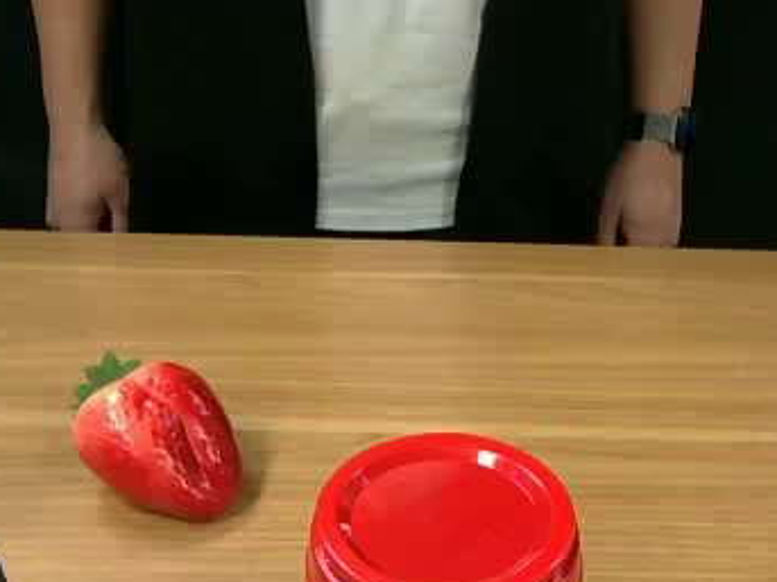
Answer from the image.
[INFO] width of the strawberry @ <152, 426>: 0.069 m
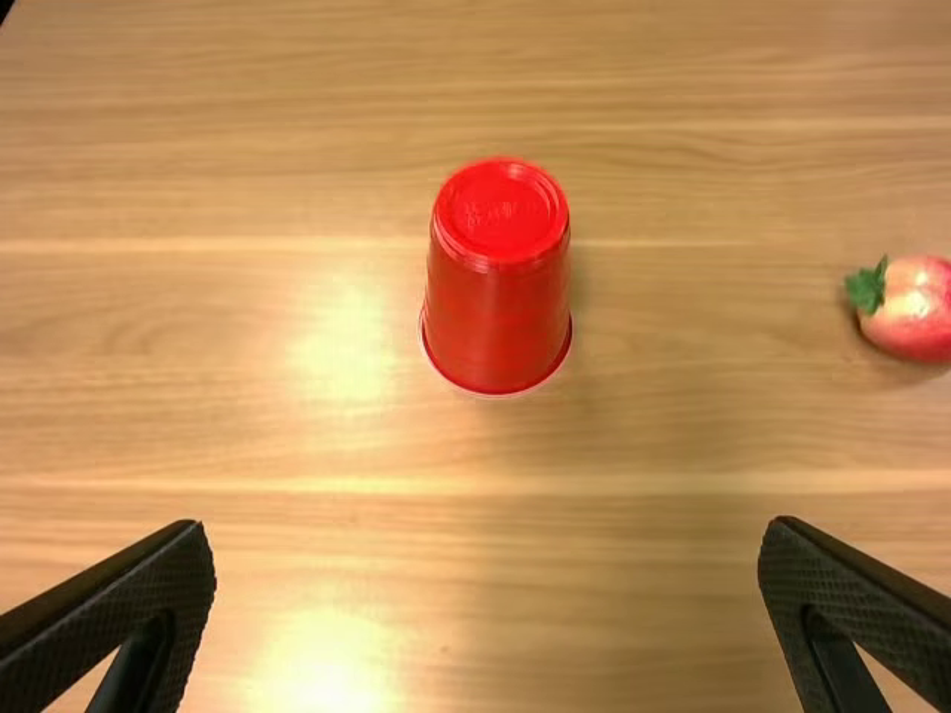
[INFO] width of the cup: 0.069 m
